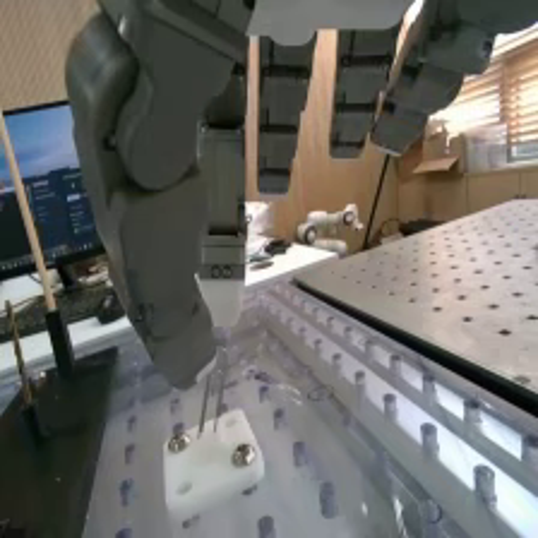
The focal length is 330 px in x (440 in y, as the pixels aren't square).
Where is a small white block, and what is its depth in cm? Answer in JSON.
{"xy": [202, 476], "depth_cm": 13.2}
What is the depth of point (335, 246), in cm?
272.7
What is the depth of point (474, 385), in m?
0.157
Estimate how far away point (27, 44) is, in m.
2.278
